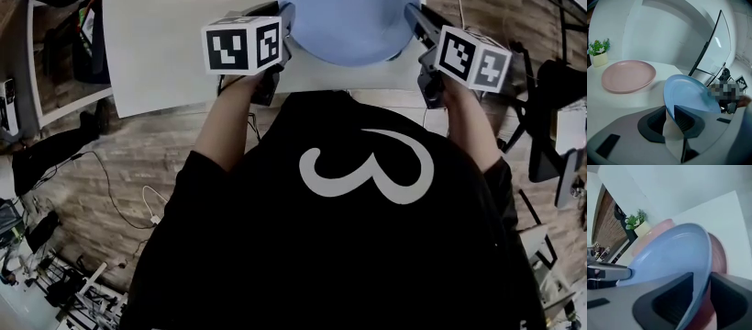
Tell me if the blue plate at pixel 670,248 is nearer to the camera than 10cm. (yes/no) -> no
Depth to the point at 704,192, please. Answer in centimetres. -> I'd say 55.8cm.
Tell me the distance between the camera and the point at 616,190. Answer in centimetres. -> The point at 616,190 sits about 73.8cm away.
